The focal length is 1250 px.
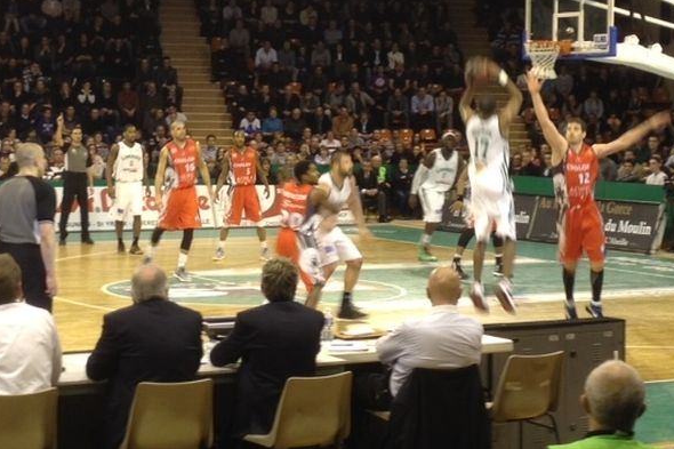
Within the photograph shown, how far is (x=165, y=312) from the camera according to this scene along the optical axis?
273 inches

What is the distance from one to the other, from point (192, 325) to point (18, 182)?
3.11 metres

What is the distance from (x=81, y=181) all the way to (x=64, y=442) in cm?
1374

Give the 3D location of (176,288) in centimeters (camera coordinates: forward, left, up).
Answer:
(1570, 201, -80)

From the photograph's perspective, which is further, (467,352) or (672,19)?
(672,19)

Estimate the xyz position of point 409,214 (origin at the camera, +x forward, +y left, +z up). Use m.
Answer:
(27.63, -1.60, 0.23)

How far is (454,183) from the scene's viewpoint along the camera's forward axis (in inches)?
773

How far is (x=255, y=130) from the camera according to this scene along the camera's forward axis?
93.8 feet

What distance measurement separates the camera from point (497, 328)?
8525mm

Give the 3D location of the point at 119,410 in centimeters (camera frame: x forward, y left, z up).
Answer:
(676, 117, -100)

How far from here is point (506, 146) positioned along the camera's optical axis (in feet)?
44.1

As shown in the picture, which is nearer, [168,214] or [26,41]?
[168,214]

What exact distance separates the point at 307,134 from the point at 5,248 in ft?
60.9

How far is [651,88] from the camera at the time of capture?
30.8 meters

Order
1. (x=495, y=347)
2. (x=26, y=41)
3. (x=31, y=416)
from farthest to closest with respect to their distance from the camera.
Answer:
(x=26, y=41)
(x=495, y=347)
(x=31, y=416)

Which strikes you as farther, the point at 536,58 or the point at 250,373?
the point at 536,58

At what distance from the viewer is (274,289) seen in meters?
7.27

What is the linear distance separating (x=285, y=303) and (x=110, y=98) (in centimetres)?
2123

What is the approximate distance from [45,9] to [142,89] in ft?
11.3

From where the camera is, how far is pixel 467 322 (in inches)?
279

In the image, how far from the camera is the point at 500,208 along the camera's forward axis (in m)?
13.2

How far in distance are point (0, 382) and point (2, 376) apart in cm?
3

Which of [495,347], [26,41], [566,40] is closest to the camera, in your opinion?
[495,347]
